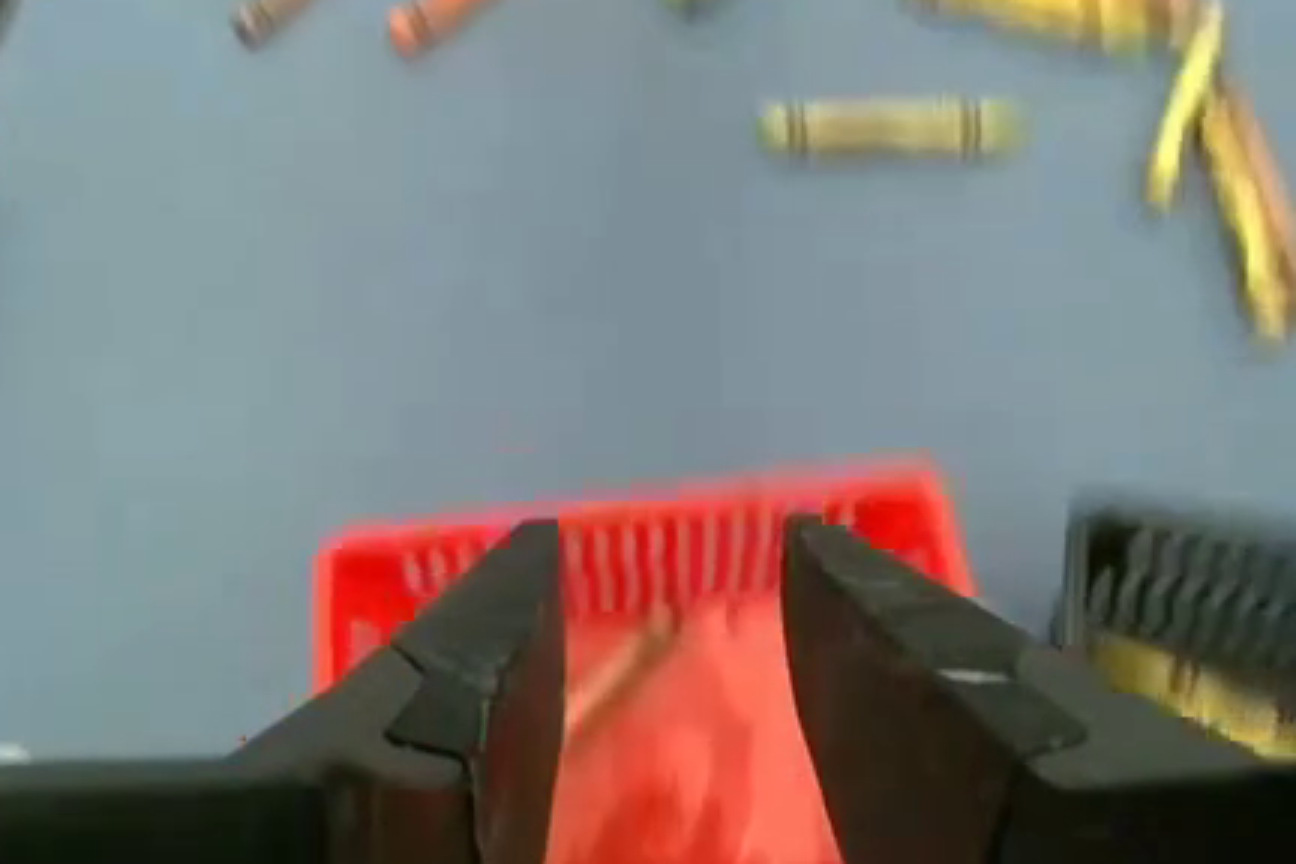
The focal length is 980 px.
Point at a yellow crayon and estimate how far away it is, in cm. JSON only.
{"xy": [859, 127], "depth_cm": 35.3}
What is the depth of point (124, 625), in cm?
29.1
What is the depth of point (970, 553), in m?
0.283
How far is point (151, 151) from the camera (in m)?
0.373
